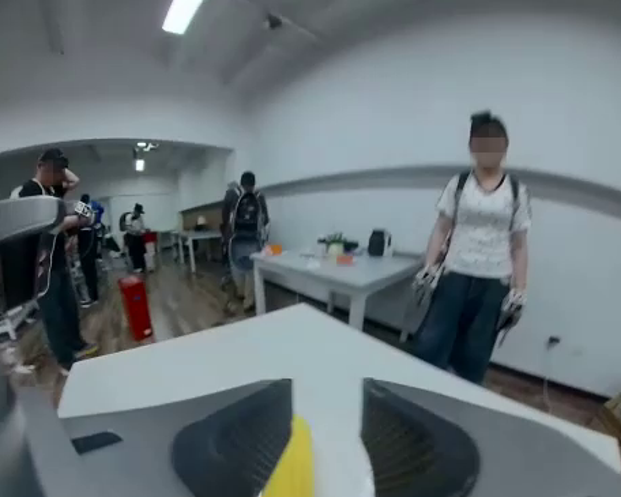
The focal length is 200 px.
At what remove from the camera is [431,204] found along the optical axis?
1477mm

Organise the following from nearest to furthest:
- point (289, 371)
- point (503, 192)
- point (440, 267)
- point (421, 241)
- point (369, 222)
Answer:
point (289, 371), point (503, 192), point (440, 267), point (421, 241), point (369, 222)

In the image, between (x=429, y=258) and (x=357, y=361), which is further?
(x=429, y=258)

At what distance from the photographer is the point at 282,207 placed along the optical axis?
110.76 inches

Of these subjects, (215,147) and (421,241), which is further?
(215,147)

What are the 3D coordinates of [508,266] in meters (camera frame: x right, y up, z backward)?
(0.903, -0.051, -0.705)

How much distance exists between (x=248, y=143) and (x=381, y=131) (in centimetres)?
231.9

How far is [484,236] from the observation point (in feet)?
2.493

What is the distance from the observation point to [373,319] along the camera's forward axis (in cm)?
194.9

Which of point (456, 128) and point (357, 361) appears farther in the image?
point (456, 128)

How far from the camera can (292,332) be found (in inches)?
18.44

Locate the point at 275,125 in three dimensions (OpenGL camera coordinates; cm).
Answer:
(-47.9, 165.8, -263.0)

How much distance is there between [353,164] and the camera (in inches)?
73.53

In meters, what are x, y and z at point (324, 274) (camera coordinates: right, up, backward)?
(0.073, -0.132, -1.044)

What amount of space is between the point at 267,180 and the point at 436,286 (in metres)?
2.607

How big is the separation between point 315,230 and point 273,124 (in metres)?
1.623

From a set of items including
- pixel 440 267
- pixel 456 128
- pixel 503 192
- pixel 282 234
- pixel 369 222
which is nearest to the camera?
pixel 503 192

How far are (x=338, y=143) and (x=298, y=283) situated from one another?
1752 mm

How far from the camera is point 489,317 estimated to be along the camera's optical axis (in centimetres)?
72.0

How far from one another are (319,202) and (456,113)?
1.554 meters

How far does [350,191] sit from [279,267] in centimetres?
116.4

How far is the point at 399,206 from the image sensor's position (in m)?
1.670

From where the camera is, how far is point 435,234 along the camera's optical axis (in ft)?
3.164
